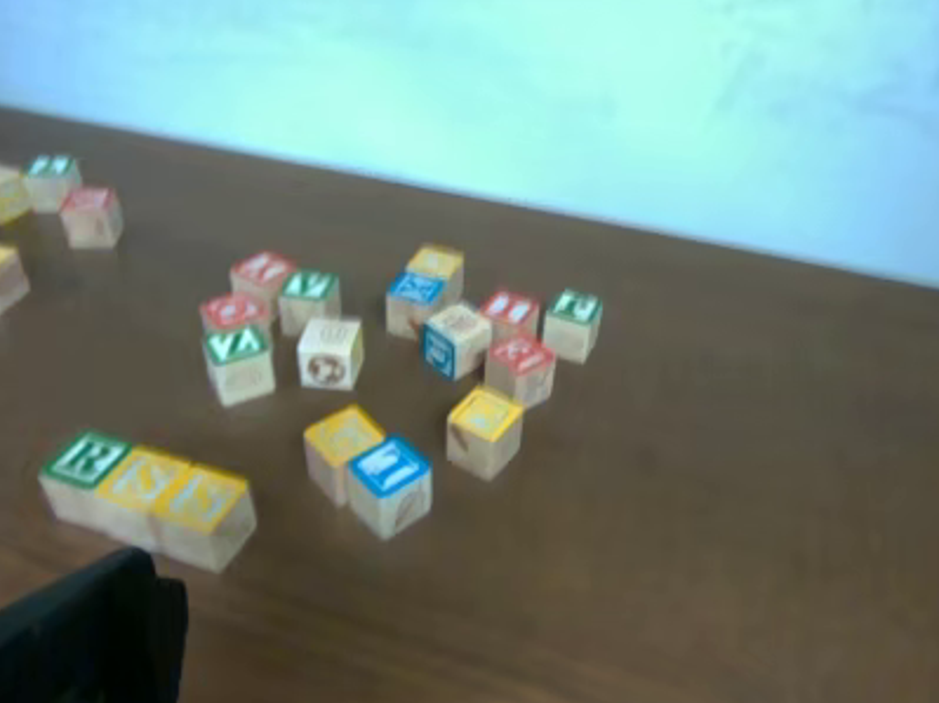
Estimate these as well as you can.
Query: Reading the picture downward from its upper edge, which comes last, the red-faced cube at x=511, y=311 or the blue-faced cube at x=387, y=471?
Result: the blue-faced cube
Query: If a laser dot intended for the green-faced cube at x=570, y=335 fell on the blue-faced cube at x=387, y=471, would the dot be off to the right or left of where it should be?
Result: left
Query: A guess about which side of the green-faced cube at x=570, y=335 the blue-faced cube at x=387, y=471 is on turned out incorrect. Which side was guessed, right or left?
Result: right
